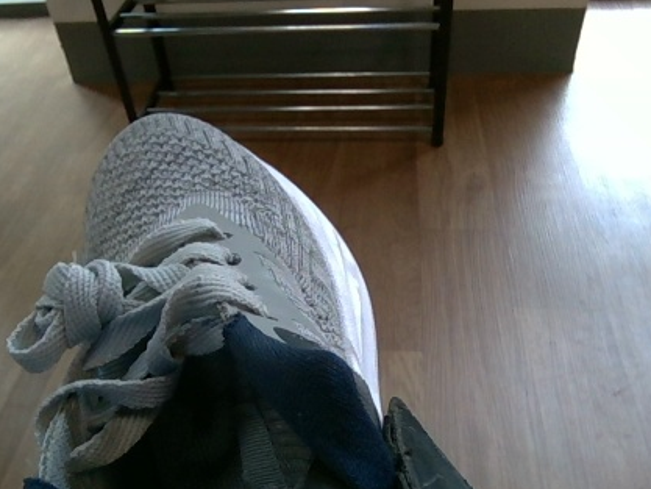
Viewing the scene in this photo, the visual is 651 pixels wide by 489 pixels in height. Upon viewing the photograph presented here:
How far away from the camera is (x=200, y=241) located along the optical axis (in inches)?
6.40

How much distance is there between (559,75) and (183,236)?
3.869 feet

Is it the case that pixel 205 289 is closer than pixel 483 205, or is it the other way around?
pixel 205 289

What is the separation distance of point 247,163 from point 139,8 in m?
1.088

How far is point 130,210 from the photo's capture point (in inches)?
7.74

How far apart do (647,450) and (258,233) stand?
1.941ft

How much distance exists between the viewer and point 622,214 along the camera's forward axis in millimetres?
869

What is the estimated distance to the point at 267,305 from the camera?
0.373 ft

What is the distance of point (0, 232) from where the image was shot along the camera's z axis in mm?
924

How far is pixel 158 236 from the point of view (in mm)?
165

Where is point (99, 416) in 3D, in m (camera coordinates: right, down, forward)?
(-0.043, 0.033, 0.117)

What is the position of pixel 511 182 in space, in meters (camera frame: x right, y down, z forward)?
(0.278, -0.093, 0.940)

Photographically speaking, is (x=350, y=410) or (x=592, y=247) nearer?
(x=350, y=410)

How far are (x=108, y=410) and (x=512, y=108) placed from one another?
3.601 feet

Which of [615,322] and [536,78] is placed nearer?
[615,322]

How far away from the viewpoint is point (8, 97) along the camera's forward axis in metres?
1.252

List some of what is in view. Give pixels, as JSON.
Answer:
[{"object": "shoe rack", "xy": [291, 25]}]

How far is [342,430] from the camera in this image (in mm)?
79
